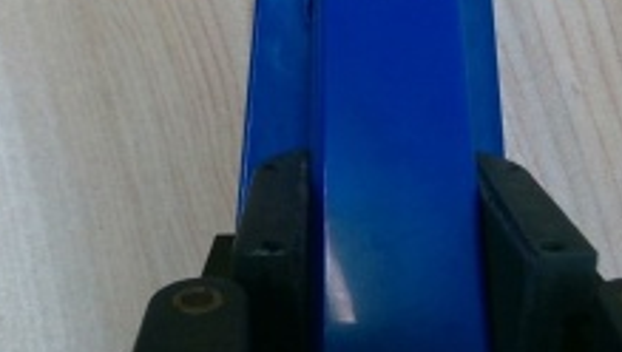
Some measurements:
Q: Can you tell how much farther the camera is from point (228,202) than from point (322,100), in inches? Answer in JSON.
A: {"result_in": 1.9}
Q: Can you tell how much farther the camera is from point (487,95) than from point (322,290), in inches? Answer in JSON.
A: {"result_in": 1.2}
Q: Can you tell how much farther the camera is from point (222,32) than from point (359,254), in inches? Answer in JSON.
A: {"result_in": 2.3}
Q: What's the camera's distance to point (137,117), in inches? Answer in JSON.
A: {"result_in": 5.6}
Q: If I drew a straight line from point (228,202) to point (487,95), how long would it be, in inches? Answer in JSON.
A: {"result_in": 2.4}
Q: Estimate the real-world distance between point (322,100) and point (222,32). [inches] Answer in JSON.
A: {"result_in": 2.3}
